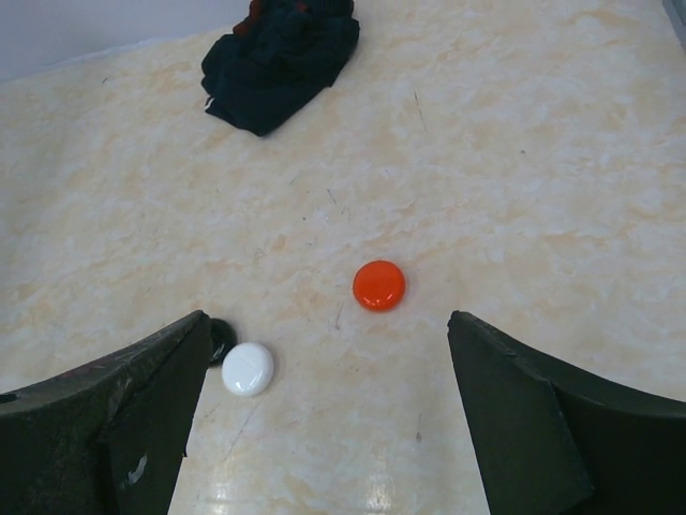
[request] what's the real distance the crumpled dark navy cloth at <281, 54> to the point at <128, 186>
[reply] 271 mm
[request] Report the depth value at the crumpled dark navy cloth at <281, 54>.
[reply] 516 mm
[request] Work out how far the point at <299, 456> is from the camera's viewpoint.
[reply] 352 mm
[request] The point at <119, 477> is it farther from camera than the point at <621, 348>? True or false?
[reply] False
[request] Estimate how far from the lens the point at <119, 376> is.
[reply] 87 mm
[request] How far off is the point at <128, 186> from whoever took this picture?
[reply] 570 mm
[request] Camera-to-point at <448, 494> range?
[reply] 310 mm
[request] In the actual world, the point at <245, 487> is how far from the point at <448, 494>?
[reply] 167 mm
